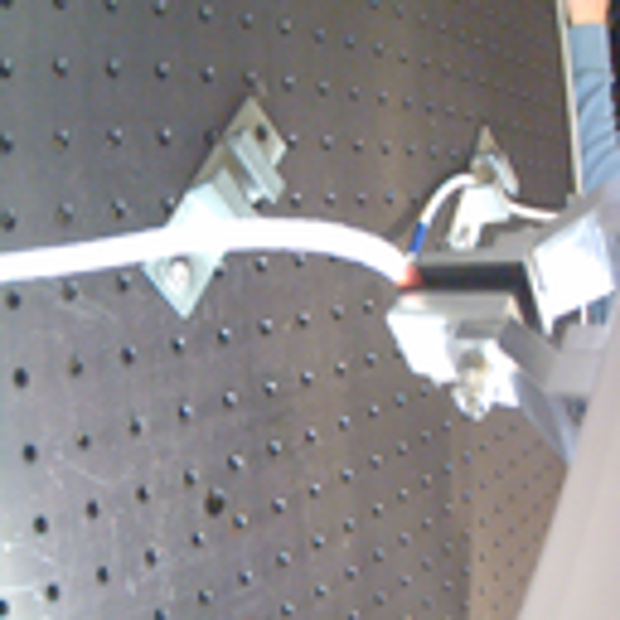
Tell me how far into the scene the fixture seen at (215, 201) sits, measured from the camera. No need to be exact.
24 centimetres

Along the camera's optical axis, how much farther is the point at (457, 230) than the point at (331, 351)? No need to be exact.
7 centimetres

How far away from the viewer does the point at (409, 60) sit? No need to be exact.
35 centimetres

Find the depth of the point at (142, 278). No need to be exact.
24 centimetres

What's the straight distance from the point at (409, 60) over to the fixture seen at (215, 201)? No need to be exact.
19 centimetres

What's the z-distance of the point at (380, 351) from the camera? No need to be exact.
33 centimetres

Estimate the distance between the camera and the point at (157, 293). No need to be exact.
24 centimetres

